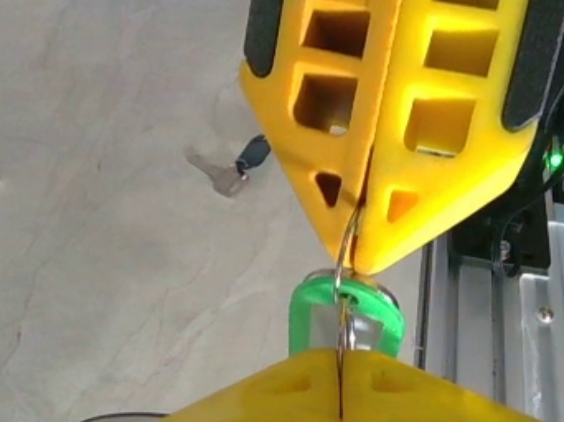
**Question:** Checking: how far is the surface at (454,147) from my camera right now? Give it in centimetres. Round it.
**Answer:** 11 cm

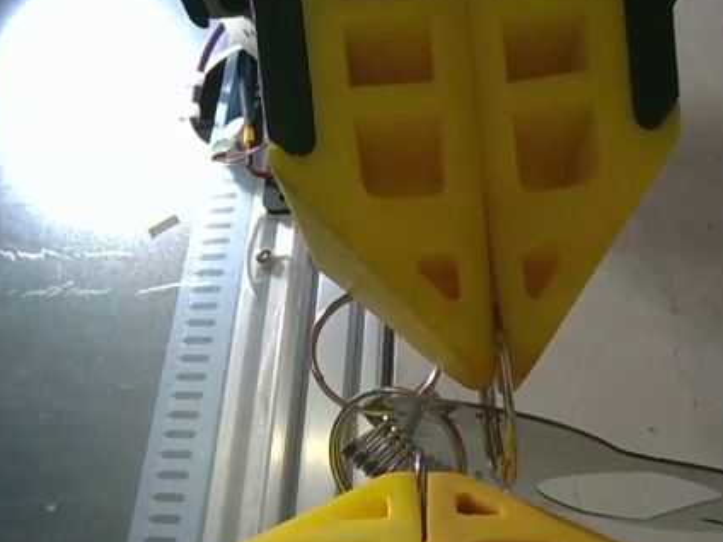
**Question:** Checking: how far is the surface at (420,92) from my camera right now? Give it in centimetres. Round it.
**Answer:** 8 cm

